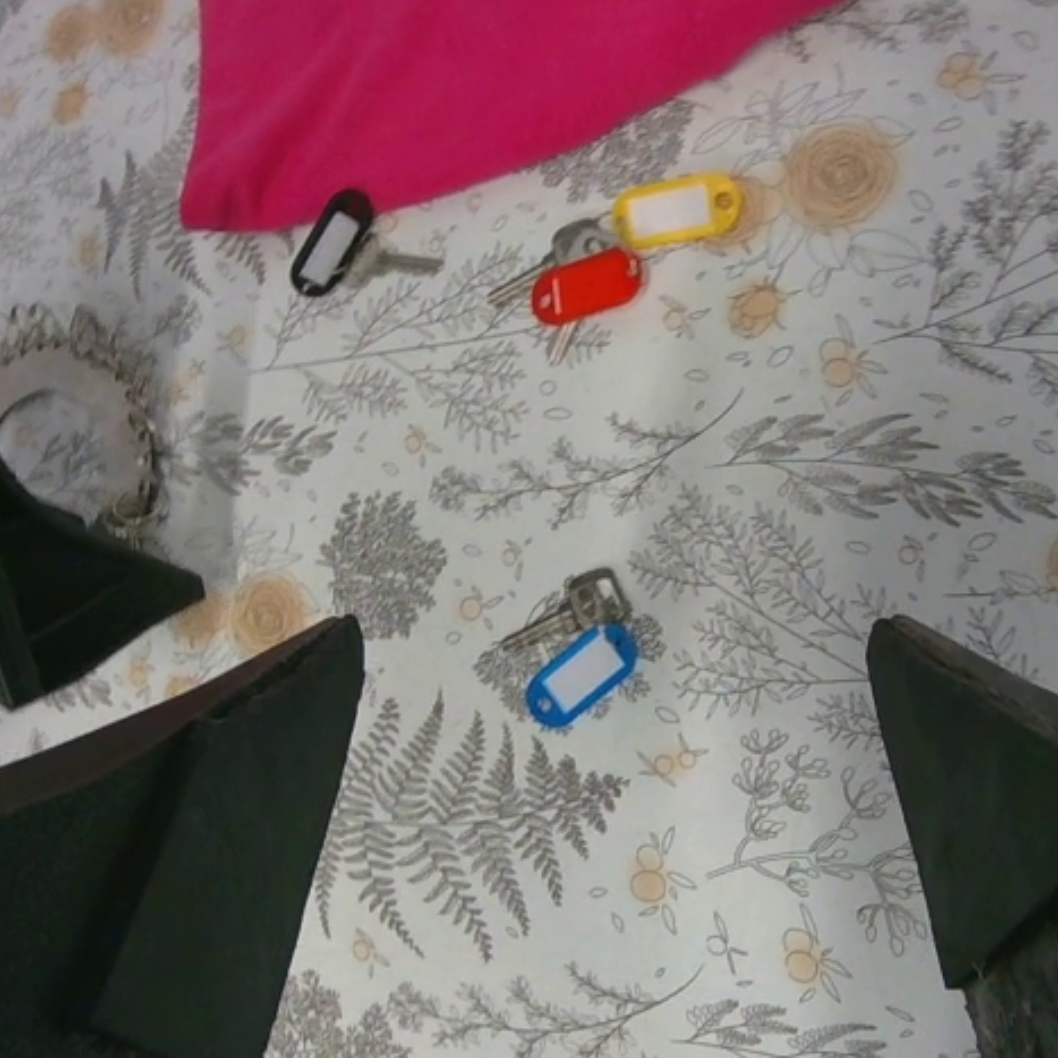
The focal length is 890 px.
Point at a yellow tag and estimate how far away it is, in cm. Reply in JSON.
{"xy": [696, 207], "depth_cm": 32.3}
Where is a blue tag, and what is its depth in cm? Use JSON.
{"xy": [596, 662], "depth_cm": 32.5}
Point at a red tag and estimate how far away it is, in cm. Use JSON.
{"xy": [601, 282], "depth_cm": 32.8}
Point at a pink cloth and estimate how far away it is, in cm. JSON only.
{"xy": [404, 84], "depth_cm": 36.0}
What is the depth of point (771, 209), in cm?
32.1
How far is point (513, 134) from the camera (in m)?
0.346
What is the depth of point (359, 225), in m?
0.368
